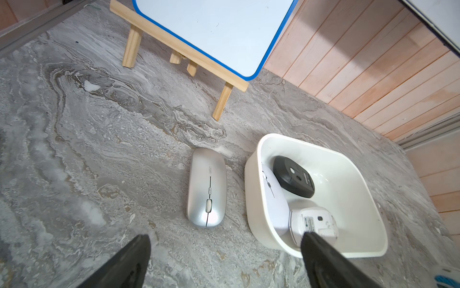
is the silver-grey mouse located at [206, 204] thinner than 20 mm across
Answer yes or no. No
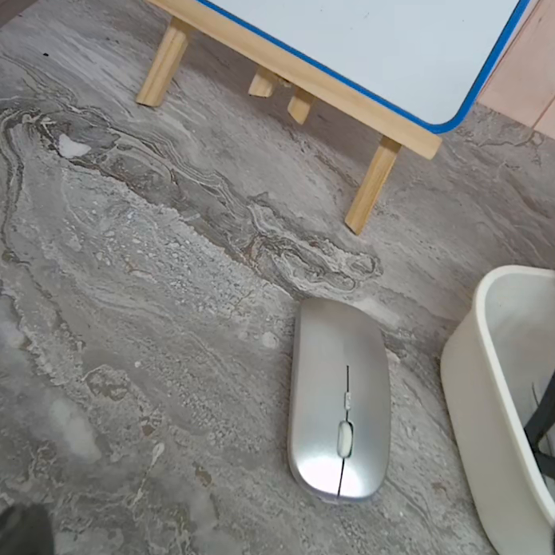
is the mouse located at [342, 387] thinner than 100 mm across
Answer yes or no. Yes
